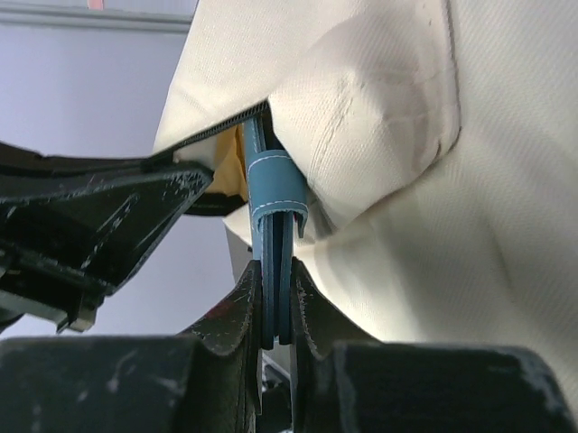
From where the picture was taken, point (562, 23) is about 8.9 cm away.
The distance from the camera to point (122, 147) is 75.5 cm.
From the lens, point (65, 257) is about 17.1 cm away.
Along the depth axis, point (228, 111) lies beyond point (469, 50) by 2.6 cm.
As for point (454, 309) and point (534, 162), the farther away is point (454, 309).
The estimated distance from point (122, 147) to point (454, 309) is 77.0 cm.
